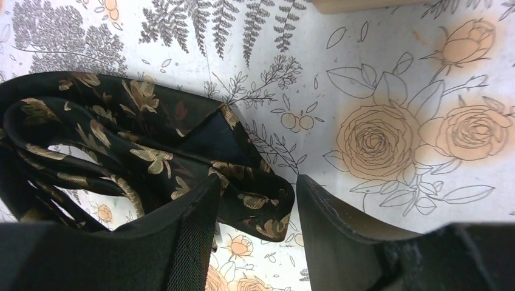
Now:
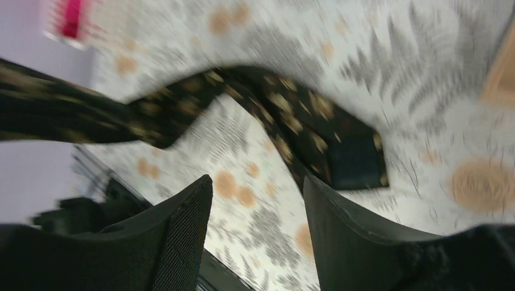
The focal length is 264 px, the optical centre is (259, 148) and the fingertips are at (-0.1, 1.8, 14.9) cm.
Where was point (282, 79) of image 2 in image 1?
[81, 78]
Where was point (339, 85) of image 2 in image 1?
[145, 54]
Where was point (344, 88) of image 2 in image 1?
[152, 56]
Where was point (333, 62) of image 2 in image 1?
[124, 20]
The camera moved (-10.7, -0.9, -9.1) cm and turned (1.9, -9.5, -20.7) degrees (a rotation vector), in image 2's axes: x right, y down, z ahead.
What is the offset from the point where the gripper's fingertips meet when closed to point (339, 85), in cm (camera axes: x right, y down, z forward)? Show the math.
Same point in image 1: (145, 54)
Lens distortion: small
Corrected for the turn = (145, 54) rotated by (-1.9, 9.5, 20.7) degrees = (230, 43)
Parallax in x = 230 - 339 = -109 px
Pixels from centre = 230 - 259 = -29 px
Depth = (focal length · move right - pixels from centre · move ahead) / parallax = (264 · (-10.7) - (-29) · (-9.1)) / (-109) = (-2824.8 - 263.9) / (-109) = -3088.7 / (-109) = 28.3 cm
Right of the camera = (x - centre x) · depth / focal length = (339 - 259) · 28.3 / 264 = 8.6 cm
Down from the camera = (y - centre y) · depth / focal length = (85 - 148) · 28.3 / 264 = -6.8 cm
Offset = (right, down, depth) - fingertips = (8.6, -6.8, 28.3) - (-0.1, 1.8, 14.9) = (8.7, -8.6, 13.4) cm
Between the fingers? no
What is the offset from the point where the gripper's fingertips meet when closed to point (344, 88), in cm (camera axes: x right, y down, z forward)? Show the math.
Same point in image 1: (152, 56)
Lens distortion: small
Corrected for the turn = (152, 56) rotated by (-1.9, 9.5, 20.7) degrees = (235, 47)
Parallax in x = 235 - 344 = -109 px
Pixels from centre = 235 - 259 = -24 px
Depth = (focal length · move right - pixels from centre · move ahead) / parallax = (264 · (-10.7) - (-24) · (-9.1)) / (-109) = (-2824.8 - 218.4) / (-109) = -3043.2 / (-109) = 27.9 cm
Right of the camera = (x - centre x) · depth / focal length = (344 - 259) · 27.9 / 264 = 9.0 cm
Down from the camera = (y - centre y) · depth / focal length = (88 - 148) · 27.9 / 264 = -6.3 cm
Offset = (right, down, depth) - fingertips = (9.0, -6.3, 27.9) - (-0.1, 1.8, 14.9) = (9.1, -8.1, 13.0) cm
Between the fingers? no
